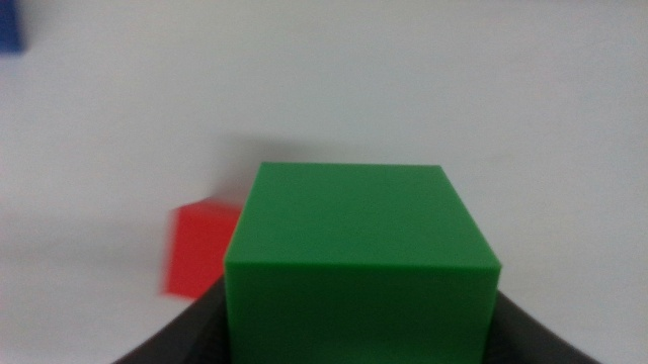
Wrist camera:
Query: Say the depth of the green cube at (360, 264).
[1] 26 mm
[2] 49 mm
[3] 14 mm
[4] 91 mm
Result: 4
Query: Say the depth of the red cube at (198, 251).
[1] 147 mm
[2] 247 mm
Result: 2
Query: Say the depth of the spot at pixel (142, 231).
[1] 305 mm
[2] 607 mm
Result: 1
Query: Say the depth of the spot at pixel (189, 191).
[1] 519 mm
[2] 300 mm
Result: 2
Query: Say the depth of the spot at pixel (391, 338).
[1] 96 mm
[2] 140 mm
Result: 1
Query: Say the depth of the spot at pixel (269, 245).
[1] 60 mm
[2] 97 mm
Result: 2
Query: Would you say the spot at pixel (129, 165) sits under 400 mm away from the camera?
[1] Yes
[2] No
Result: 1
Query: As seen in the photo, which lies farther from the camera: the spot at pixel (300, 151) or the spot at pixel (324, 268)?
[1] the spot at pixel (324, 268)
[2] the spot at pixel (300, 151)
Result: 2
